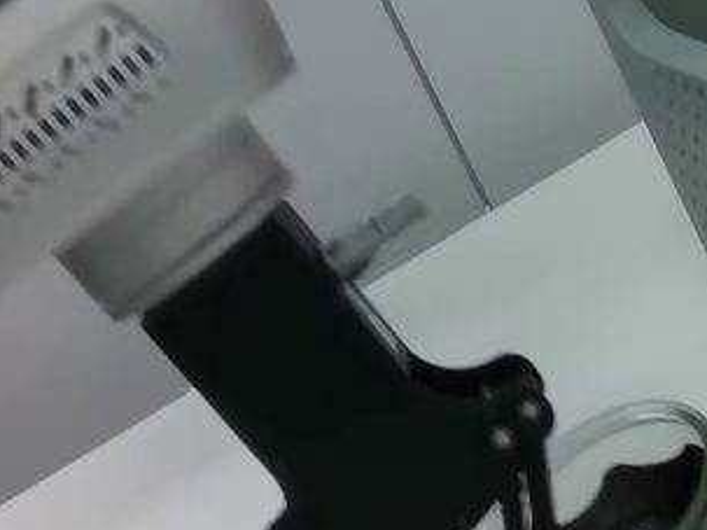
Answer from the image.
- When you look at this picture and think about how far things are from the camera, which would you say is nearer, the spot at pixel (x=544, y=26) or the spot at pixel (x=414, y=498)? Answer in JSON.
- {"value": "spot at pixel (x=414, y=498)"}
- How far is the spot at pixel (x=225, y=482) from where the picture was taken? Report lengths in millimeters. Answer in JSON.
- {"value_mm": 627}
- Nearer to camera: the spot at pixel (x=131, y=468), or the spot at pixel (x=134, y=286)? Answer in JSON.
- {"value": "spot at pixel (x=134, y=286)"}
- Need the farther of the spot at pixel (x=57, y=110) and the spot at pixel (x=376, y=370) from the camera. Answer in JSON.
- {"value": "spot at pixel (x=376, y=370)"}
- Calculate the distance from the spot at pixel (x=57, y=110) to the spot at pixel (x=225, y=482). Report lengths in millimeters. Answer in JSON.
- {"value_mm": 372}
